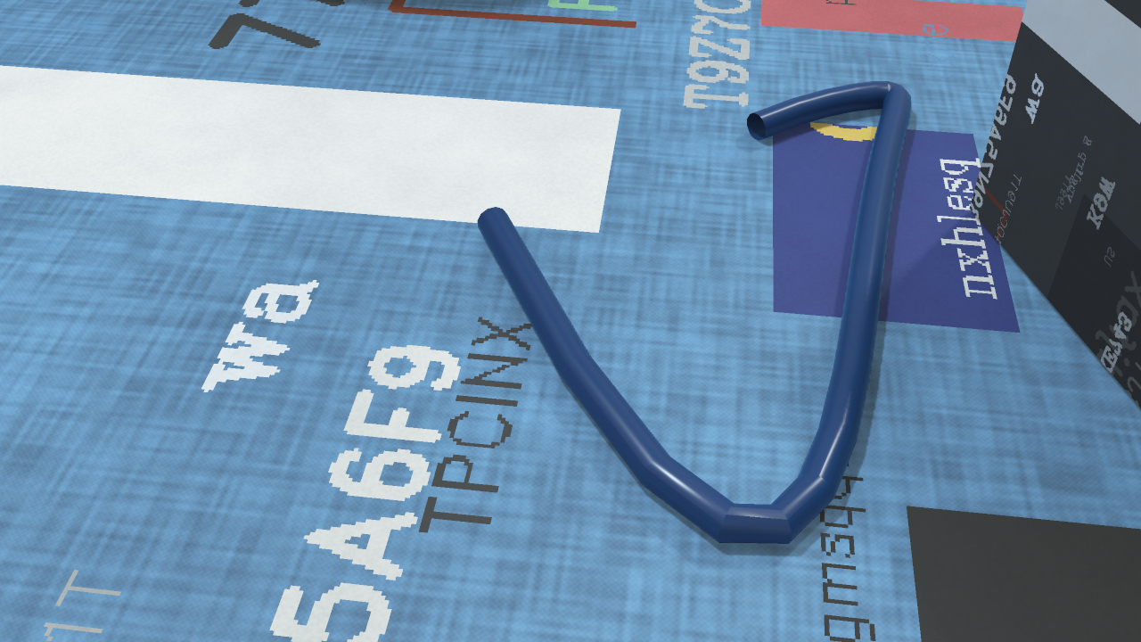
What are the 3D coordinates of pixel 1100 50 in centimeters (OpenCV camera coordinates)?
(8.6, -4.4, 19.2)

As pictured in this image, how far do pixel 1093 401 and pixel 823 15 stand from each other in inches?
5.54

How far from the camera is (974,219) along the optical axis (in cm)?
23.7

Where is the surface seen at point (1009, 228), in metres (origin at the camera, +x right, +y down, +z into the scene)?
(0.084, -0.018, 0.226)

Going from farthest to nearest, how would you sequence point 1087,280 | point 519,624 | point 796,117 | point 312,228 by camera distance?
point 796,117
point 312,228
point 1087,280
point 519,624

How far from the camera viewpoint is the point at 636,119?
0.871ft

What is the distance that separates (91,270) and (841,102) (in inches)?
6.32

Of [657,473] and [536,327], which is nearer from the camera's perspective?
[657,473]

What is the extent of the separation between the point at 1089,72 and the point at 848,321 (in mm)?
57

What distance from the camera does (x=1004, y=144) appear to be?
223 mm

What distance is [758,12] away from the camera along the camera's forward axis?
30.4 cm

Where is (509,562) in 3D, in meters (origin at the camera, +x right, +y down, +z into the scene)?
(-0.009, 0.035, 0.174)

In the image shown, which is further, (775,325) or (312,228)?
(312,228)

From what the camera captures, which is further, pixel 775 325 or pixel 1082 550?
pixel 775 325

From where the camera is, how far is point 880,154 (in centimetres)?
24.4

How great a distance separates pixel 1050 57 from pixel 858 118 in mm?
64

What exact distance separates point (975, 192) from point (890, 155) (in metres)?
0.019

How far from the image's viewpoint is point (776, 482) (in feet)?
0.608

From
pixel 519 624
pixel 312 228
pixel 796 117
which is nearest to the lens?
pixel 519 624

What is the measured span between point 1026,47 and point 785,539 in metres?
0.103

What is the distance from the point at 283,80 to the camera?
277 millimetres

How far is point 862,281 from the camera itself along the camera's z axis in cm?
21.3

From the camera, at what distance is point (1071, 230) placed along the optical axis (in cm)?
20.7
